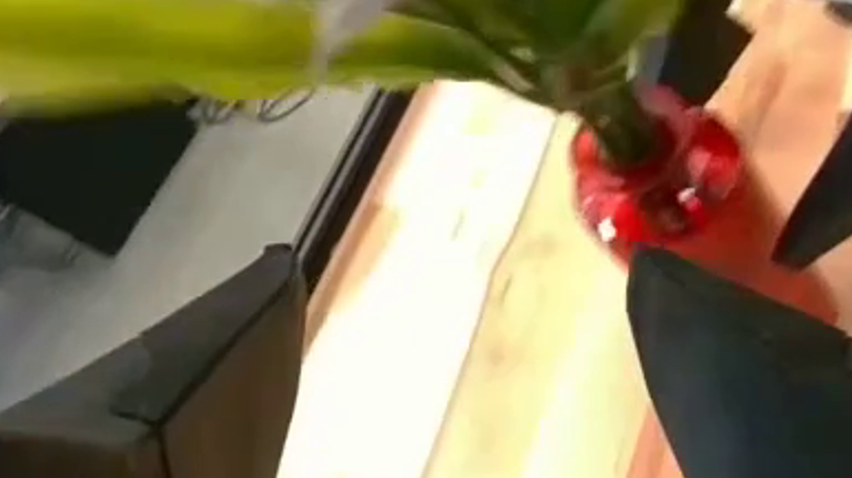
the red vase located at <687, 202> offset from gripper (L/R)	Right 7 cm
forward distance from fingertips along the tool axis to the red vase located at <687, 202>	8 cm
